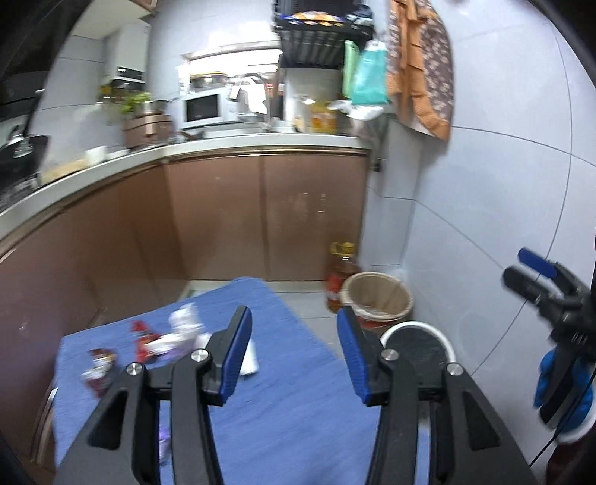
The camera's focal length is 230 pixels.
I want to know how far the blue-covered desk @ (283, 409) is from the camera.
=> Approximately 28.3 cm
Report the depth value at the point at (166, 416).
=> Approximately 24.5 cm
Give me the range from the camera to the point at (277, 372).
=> Approximately 34.4 cm
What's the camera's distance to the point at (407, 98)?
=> Approximately 53.5 cm
